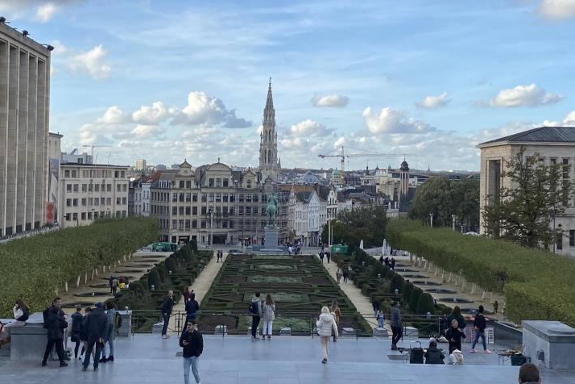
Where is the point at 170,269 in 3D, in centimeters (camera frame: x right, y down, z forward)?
(-999, 662, 6740)

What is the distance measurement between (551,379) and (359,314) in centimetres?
2846

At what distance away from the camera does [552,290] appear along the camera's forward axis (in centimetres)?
3331

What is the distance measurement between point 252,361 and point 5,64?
55.8 metres

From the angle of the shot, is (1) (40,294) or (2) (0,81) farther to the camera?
(2) (0,81)

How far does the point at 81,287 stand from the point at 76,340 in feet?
142

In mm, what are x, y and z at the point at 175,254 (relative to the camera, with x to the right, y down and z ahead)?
(-10819, 6045, 76611)

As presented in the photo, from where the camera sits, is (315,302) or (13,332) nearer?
(13,332)

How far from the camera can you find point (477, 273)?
52823 mm

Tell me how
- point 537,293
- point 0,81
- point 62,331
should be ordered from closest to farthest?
point 62,331, point 537,293, point 0,81

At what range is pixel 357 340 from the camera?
28.1 m

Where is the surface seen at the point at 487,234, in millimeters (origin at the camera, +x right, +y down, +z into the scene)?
(19893, 4183, 79667)

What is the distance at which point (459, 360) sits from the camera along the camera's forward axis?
20928 mm

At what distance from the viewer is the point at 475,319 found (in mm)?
25456

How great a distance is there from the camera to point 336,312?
30186 mm

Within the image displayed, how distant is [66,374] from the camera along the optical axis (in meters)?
17.6

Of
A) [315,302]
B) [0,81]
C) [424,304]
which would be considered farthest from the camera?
[0,81]

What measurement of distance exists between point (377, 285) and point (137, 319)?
87.4ft

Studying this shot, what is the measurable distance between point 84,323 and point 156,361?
7.24 ft

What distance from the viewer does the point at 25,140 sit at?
75958mm

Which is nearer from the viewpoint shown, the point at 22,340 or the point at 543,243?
the point at 22,340

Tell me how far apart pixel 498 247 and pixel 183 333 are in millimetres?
44668

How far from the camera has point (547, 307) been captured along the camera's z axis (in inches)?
1183
